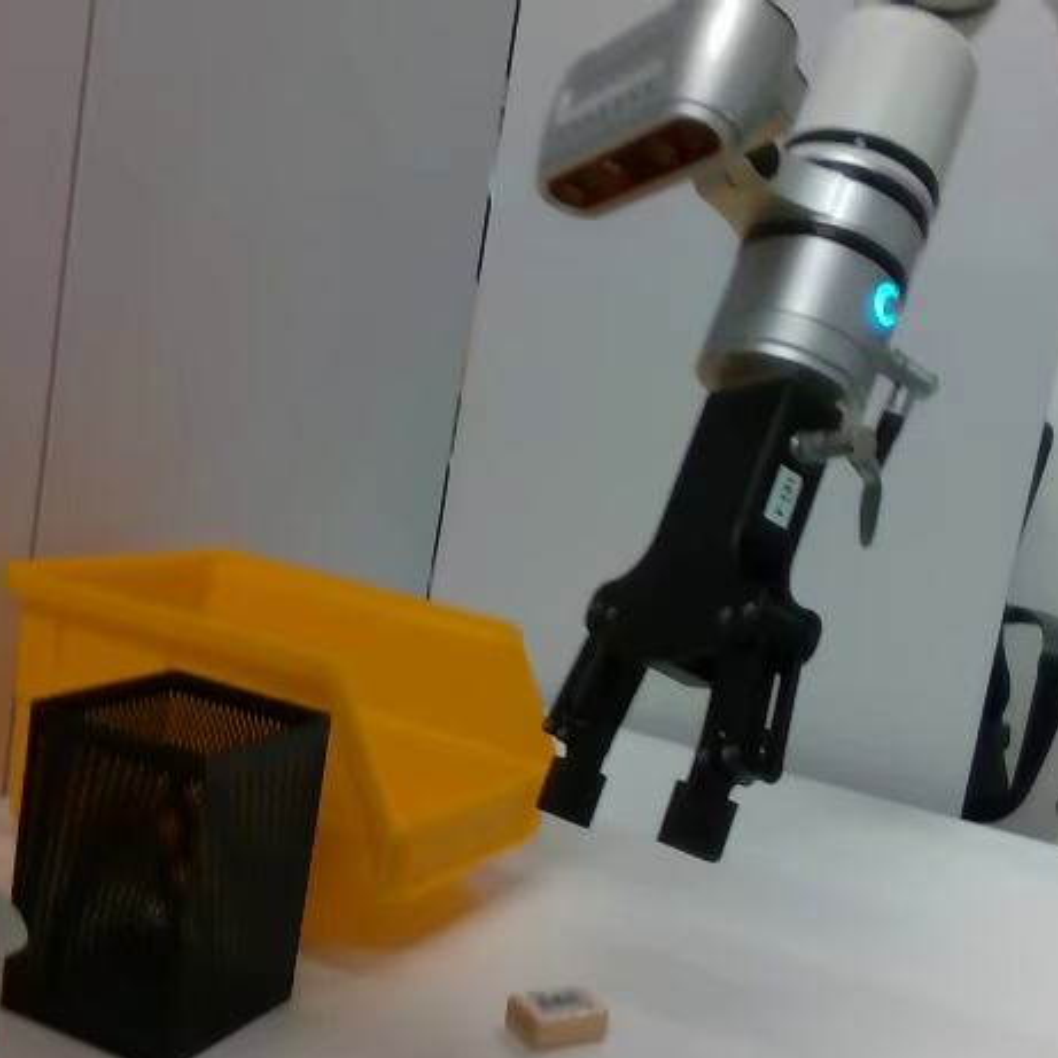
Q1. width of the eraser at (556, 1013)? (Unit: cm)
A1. 2.1

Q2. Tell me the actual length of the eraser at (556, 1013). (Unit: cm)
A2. 3.9

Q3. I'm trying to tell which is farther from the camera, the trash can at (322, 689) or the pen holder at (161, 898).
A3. trash can

